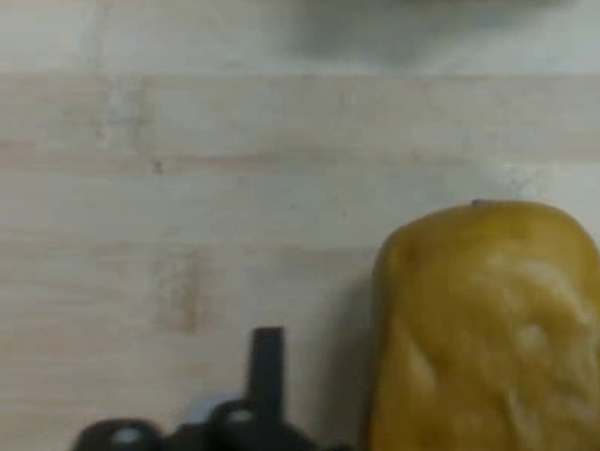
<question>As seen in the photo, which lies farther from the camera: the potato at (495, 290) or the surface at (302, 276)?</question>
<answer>surface at (302, 276)</answer>
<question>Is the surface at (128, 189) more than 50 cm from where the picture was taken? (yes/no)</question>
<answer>no</answer>
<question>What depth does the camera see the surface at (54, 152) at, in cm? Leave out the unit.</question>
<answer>23.9</answer>
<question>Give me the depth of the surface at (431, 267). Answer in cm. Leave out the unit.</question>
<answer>17.6</answer>
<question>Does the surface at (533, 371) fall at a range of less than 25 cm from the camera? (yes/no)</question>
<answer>yes</answer>
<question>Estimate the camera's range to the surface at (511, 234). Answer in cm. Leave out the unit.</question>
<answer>17.6</answer>
